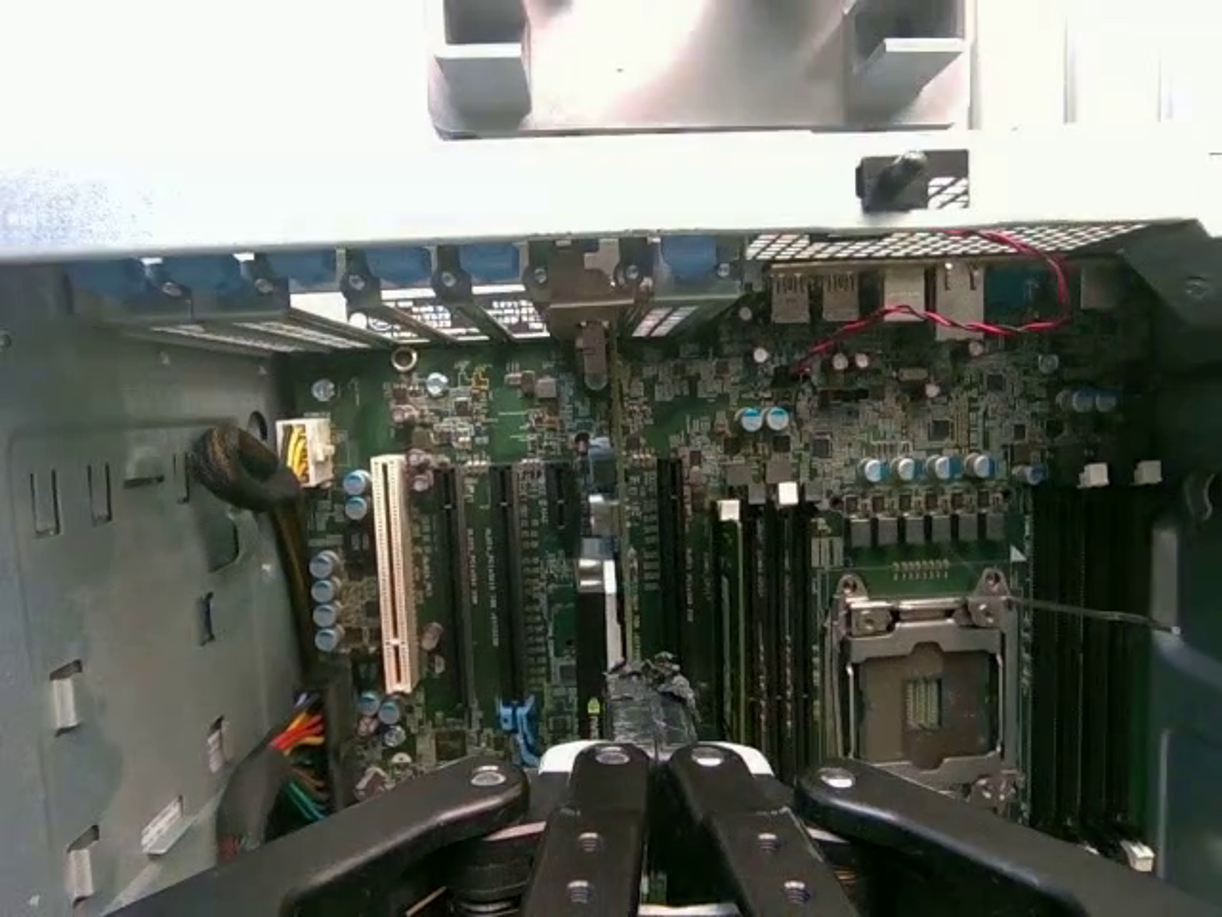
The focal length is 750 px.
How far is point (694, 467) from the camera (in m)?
0.281
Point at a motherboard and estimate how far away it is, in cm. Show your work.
Pixel: (736, 507)
Opposite edges: (308, 529), (1039, 555)
Size in pixels = sqrt((1039 - 308)^2 + (555 - 529)^2) = 731 px
Physical size: about 27.7 cm
Distance from the camera = focal length * physical size / size in pixels = 750 * 27.7 / 731 = 28.4 cm
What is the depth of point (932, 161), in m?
0.128
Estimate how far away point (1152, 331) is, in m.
0.280
